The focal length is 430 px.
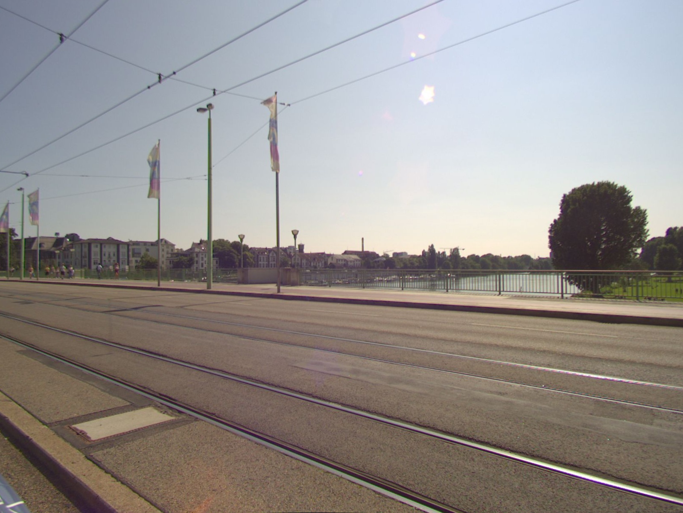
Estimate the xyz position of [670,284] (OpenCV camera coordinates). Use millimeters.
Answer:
(11316, 954, 15332)

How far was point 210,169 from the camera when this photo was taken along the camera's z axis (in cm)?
2511

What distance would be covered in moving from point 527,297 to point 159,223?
23.3 m

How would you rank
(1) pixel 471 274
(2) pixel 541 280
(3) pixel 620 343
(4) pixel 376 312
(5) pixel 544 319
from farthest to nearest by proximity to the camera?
(1) pixel 471 274, (2) pixel 541 280, (4) pixel 376 312, (5) pixel 544 319, (3) pixel 620 343

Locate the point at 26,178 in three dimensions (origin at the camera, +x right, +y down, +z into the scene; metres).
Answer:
(-13.80, -3.32, 17.91)

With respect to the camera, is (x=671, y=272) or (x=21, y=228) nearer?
(x=671, y=272)

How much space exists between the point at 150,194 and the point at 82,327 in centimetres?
2056

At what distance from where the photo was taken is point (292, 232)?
26.8 m

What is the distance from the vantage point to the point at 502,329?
10.0 metres

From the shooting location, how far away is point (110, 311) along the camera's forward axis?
13.1m

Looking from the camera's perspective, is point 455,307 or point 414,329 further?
point 455,307

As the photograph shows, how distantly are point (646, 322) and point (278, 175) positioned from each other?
15.8m

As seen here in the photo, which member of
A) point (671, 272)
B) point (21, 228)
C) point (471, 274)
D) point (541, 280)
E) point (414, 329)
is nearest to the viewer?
point (414, 329)

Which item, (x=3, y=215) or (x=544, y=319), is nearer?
(x=544, y=319)

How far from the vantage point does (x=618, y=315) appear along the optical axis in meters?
12.0

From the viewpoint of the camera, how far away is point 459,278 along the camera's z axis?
20.4 meters

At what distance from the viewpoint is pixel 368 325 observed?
1078 cm

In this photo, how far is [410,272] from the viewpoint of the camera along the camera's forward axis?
21.9 m

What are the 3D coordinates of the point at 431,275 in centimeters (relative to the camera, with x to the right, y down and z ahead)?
(443, 94, 2128)

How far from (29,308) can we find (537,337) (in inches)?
625

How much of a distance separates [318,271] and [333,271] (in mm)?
1130

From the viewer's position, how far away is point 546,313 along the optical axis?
13.1 m

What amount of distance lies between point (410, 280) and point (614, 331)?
12311 millimetres
